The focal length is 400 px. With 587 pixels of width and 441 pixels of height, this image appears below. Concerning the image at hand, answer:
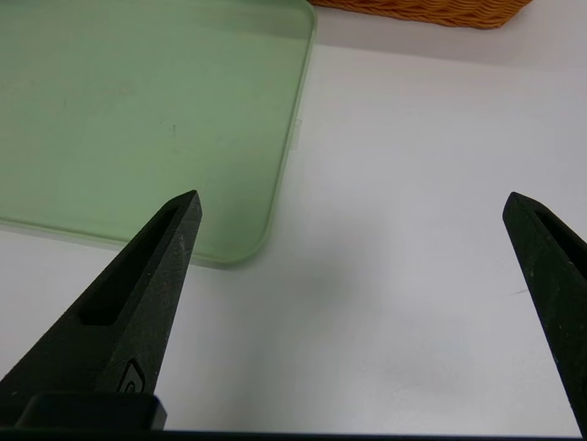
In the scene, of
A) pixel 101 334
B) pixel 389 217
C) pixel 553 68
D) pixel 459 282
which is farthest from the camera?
pixel 553 68

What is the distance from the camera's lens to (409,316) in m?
0.290

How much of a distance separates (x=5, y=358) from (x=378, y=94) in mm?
370

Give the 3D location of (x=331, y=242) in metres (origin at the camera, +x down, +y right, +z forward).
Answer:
(0.018, 0.030, 0.315)

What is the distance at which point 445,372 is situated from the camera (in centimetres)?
27.5

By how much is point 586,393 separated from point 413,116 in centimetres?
30.2

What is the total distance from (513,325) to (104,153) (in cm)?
36.4

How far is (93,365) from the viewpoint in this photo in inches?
2.58

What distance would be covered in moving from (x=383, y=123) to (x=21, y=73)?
350mm

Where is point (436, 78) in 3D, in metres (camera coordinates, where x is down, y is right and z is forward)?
(-0.130, 0.131, 0.356)

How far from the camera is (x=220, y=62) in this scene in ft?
1.246

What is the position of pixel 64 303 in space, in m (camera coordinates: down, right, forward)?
(0.065, -0.179, 0.320)

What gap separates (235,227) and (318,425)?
160 millimetres

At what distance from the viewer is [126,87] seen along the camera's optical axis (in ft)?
1.246

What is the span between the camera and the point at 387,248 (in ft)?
1.014

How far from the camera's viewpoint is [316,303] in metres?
0.301

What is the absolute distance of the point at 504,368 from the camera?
27.2 cm

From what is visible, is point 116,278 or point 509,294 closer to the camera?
point 116,278

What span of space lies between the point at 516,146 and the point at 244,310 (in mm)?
264

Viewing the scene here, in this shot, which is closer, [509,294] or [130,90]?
[509,294]

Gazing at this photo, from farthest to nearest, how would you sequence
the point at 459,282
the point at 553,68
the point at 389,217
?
the point at 553,68 > the point at 389,217 > the point at 459,282

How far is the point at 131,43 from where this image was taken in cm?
39.7

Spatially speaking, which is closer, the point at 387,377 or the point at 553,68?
the point at 387,377
